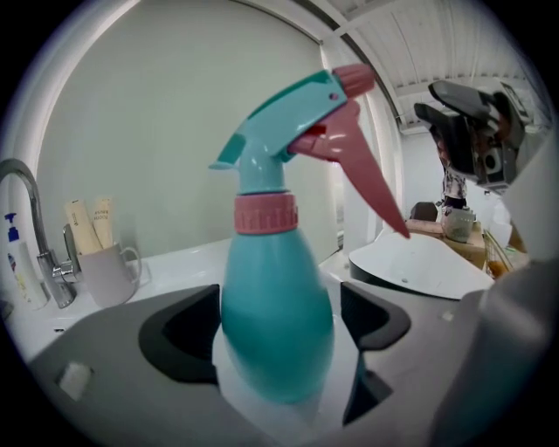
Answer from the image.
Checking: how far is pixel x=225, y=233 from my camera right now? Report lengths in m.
0.438m
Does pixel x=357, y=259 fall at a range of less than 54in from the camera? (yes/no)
yes
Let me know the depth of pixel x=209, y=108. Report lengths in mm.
340mm
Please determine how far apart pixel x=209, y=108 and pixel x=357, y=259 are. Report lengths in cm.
95.4cm
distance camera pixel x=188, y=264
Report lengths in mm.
251mm
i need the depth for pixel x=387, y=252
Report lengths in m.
0.750m
